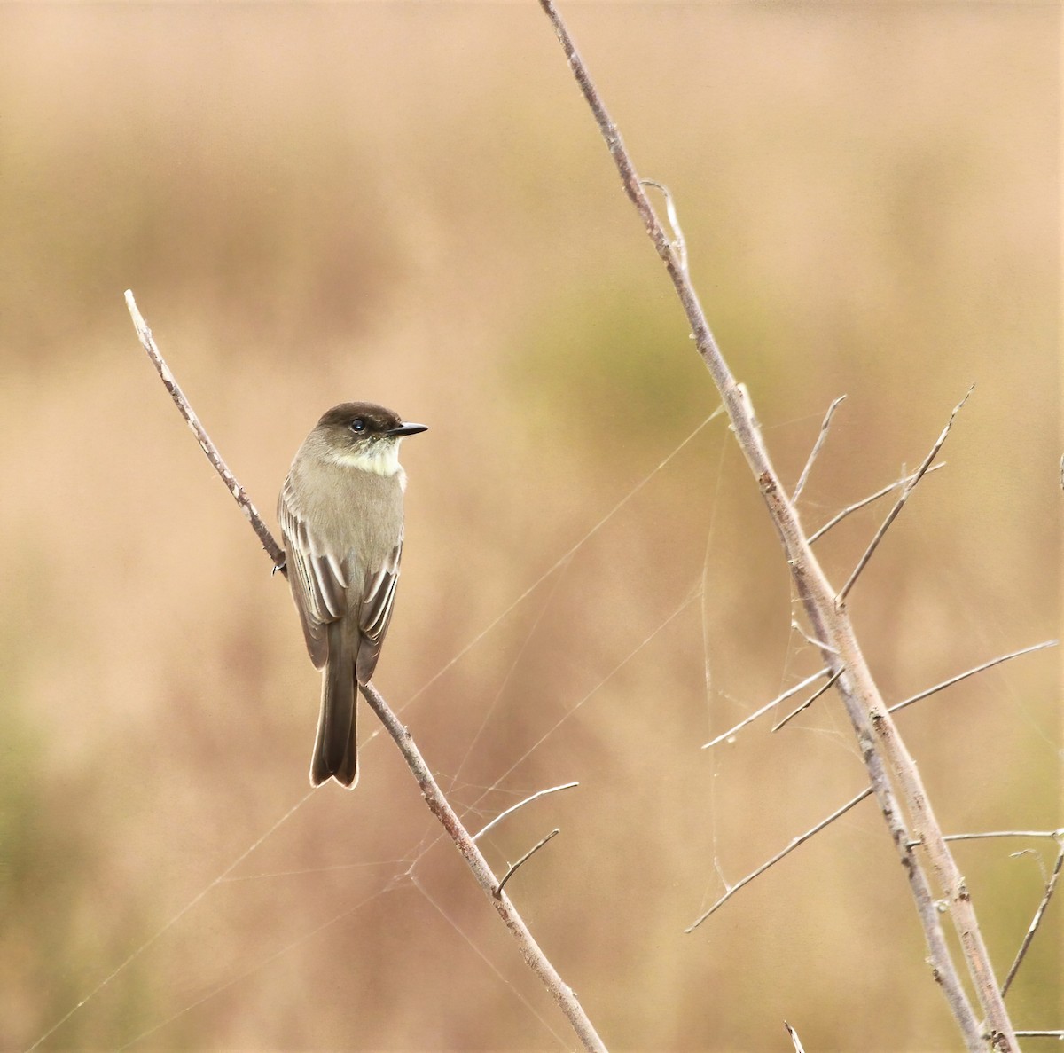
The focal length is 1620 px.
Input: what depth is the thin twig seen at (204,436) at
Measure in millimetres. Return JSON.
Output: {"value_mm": 644}
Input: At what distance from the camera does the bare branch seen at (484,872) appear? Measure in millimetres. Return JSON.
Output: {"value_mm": 557}
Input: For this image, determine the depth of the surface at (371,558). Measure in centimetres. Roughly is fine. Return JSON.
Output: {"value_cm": 79}
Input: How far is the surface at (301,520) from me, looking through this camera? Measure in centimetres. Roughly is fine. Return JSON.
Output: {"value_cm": 81}
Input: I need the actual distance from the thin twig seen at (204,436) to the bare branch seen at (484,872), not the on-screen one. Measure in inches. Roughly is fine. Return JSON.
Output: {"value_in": 8}
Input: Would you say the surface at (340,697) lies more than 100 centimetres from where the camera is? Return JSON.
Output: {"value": false}
